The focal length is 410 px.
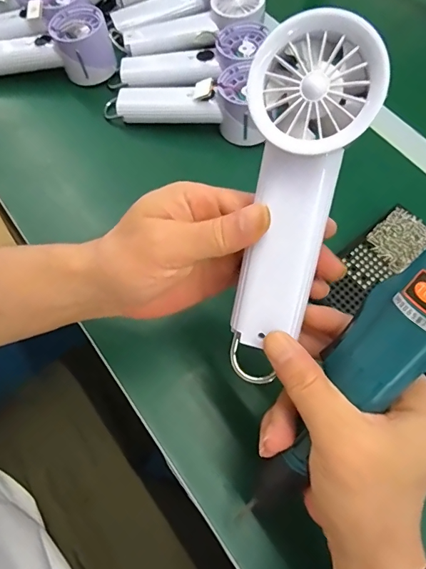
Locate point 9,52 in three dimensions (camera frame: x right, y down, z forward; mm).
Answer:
(-241, -275, 458)

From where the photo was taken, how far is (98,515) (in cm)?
46.3

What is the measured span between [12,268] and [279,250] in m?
0.175

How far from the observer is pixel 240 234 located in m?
0.224

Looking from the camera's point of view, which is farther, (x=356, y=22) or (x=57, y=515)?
(x=57, y=515)

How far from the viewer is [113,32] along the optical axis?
490mm

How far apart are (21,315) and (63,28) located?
35.3 centimetres

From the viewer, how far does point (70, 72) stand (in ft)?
1.552

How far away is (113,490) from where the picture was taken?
47.4 cm

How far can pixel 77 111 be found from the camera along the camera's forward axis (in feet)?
1.525

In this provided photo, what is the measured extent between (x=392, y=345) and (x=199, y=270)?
124 millimetres

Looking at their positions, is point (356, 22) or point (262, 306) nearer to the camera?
point (356, 22)

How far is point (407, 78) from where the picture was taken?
35.56 inches

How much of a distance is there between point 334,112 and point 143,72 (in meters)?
0.343

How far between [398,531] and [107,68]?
51.1 centimetres

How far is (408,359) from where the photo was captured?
21.3cm

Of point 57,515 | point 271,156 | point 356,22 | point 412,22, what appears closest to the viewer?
point 356,22

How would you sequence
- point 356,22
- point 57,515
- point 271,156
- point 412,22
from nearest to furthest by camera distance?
point 356,22 < point 271,156 < point 57,515 < point 412,22

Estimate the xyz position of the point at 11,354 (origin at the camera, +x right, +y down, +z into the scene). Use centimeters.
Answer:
(-56.9, 19.5, 112.9)

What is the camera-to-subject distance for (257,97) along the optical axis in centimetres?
19.9

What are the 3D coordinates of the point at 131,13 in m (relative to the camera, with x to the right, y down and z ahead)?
(-0.106, -0.351, 0.509)

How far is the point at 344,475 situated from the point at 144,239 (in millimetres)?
159
